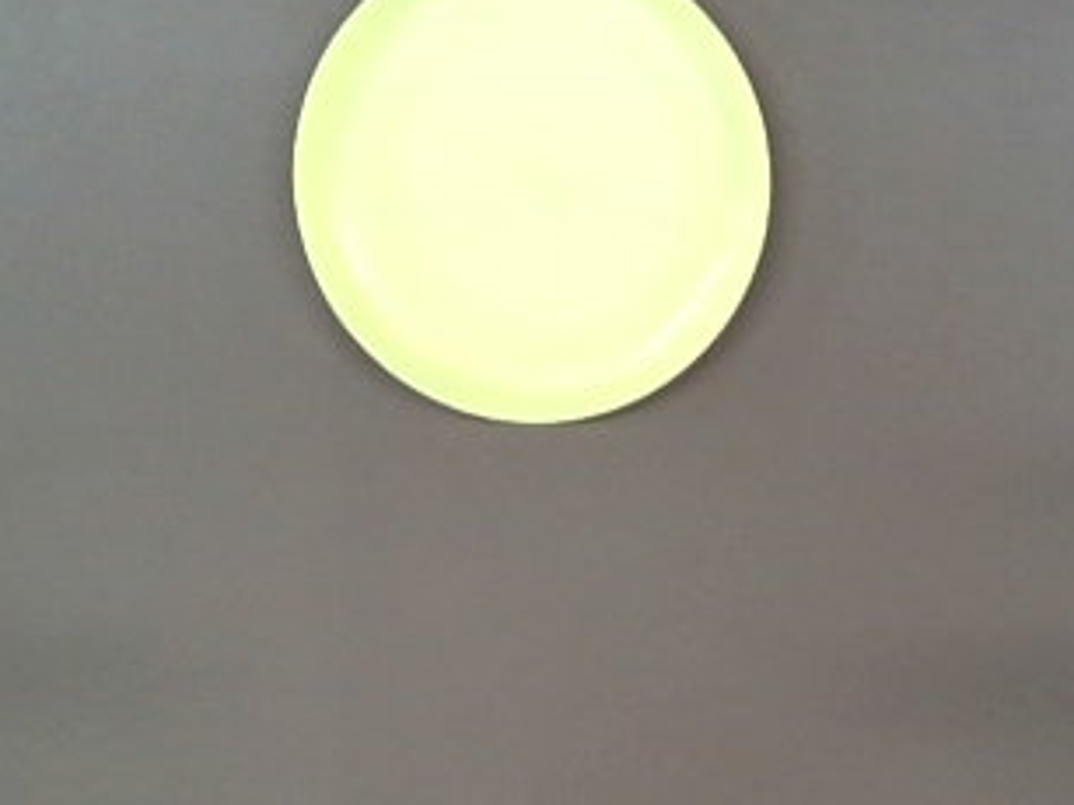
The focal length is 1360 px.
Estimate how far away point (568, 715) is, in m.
0.61
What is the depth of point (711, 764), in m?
0.61
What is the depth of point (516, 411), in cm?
56.1
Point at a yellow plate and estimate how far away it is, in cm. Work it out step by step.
Pixel: (530, 176)
Edges: (295, 180), (771, 180)
Span in pixels = 771 - 295 = 476 px
Real span ≈ 18.8 cm
Distance from the camera = focal length * real span / span in pixels = 1360 * 18.8 / 476 = 53.7 cm
